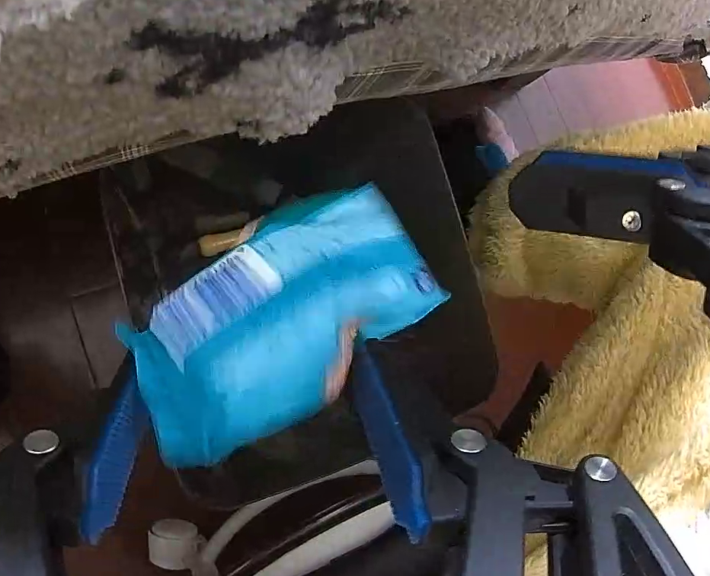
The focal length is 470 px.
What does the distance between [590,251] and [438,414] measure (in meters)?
0.284

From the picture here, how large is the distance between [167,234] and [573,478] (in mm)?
193

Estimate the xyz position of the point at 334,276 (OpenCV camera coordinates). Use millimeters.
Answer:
(-5, -3, 108)

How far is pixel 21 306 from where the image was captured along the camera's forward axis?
0.342 m

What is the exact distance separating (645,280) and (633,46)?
0.167m

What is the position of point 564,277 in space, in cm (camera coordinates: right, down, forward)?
(17.0, -0.4, 35.2)

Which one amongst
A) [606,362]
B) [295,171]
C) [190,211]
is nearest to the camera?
[190,211]

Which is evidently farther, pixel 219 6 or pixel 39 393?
pixel 39 393

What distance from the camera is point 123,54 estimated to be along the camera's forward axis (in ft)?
0.342

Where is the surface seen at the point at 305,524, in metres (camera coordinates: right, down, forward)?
(-0.027, 0.163, 0.292)

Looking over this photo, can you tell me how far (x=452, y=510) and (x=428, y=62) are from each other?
0.175 meters

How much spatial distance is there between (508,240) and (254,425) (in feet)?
1.060

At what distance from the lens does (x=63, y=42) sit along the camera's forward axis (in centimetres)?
8.6

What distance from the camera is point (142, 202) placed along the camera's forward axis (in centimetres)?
20.0

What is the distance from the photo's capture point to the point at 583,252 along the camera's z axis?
32.7 cm

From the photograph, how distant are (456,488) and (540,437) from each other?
234 mm

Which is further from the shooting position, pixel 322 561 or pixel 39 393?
pixel 39 393

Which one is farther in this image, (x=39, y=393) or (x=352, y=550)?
(x=39, y=393)

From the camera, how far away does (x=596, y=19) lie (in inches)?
7.70

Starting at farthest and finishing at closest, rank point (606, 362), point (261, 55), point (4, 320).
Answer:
point (4, 320)
point (606, 362)
point (261, 55)

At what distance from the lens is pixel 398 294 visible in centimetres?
11.5

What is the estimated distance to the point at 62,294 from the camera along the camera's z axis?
36.2 cm

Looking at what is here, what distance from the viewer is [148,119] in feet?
0.477
